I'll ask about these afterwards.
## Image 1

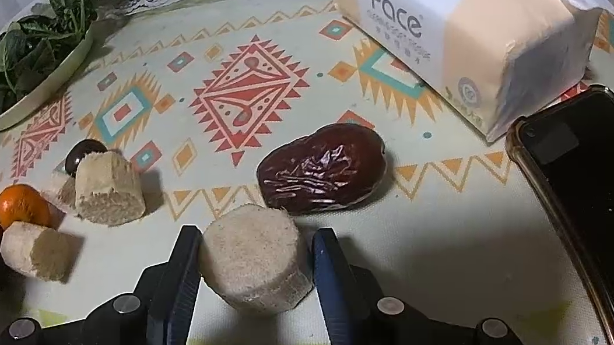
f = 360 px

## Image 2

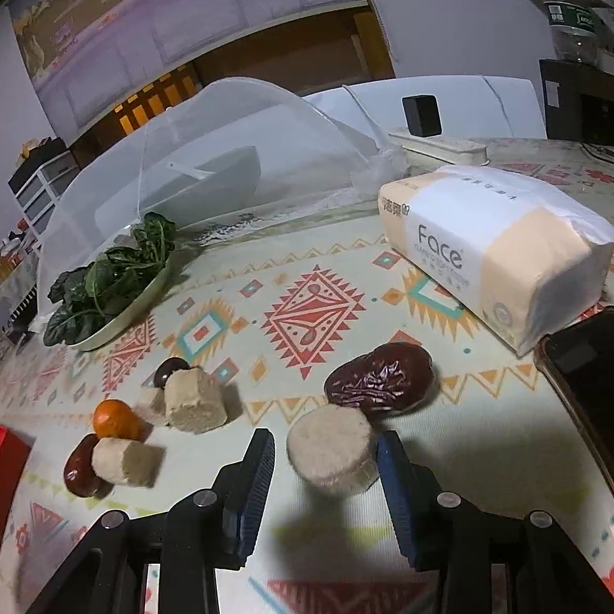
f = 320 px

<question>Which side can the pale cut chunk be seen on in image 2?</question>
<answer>left</answer>
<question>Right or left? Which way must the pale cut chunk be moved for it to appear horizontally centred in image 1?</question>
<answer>right</answer>
